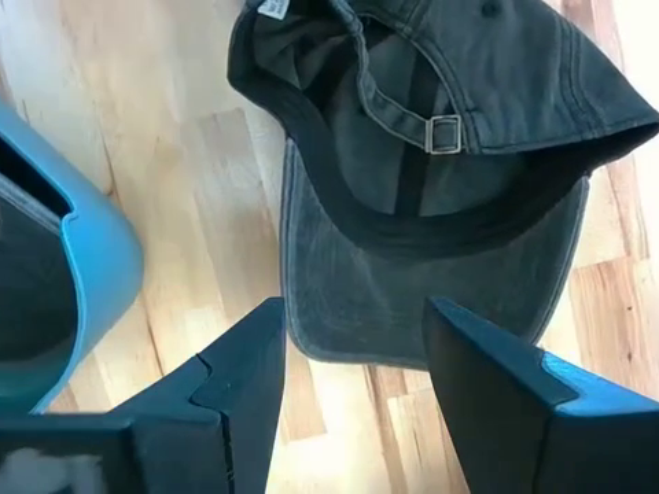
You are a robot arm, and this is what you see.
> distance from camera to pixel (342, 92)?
Somewhere near 25.3 cm.
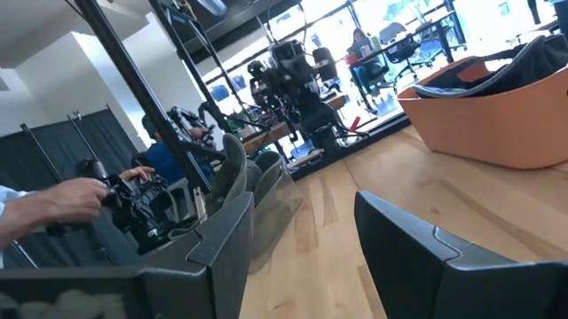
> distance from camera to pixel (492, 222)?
Somewhere near 32.5 cm.
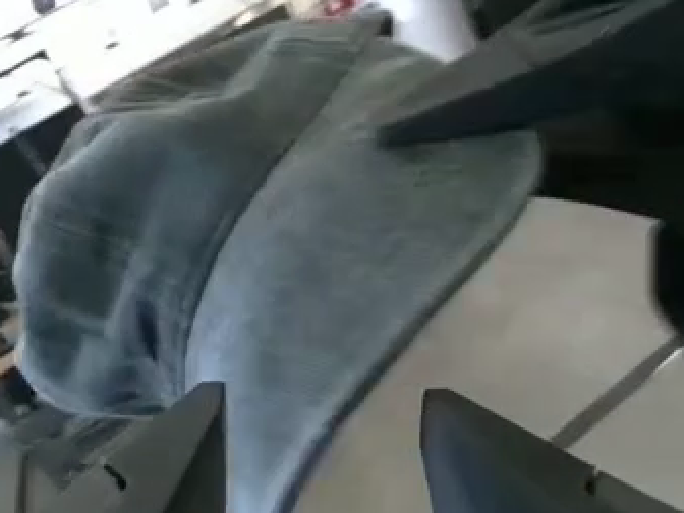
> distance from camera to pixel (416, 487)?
Somewhere near 229.5 cm.
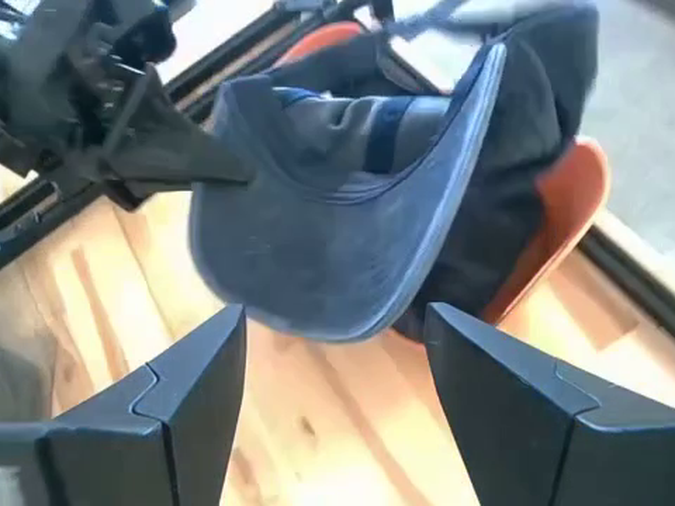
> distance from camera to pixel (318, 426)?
Somewhere near 39.8 cm.
